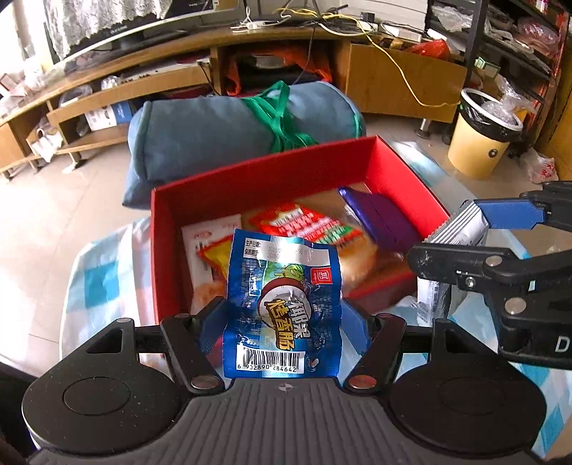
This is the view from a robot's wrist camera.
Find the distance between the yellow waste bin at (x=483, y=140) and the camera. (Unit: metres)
0.665 meters

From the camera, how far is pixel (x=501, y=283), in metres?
0.068 meters

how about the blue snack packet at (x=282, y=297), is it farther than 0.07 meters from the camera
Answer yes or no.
Yes

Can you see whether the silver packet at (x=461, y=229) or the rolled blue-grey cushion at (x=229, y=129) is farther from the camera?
The rolled blue-grey cushion

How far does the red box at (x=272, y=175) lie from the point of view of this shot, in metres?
0.300 meters

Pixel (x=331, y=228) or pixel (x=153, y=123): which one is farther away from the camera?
Pixel (x=153, y=123)

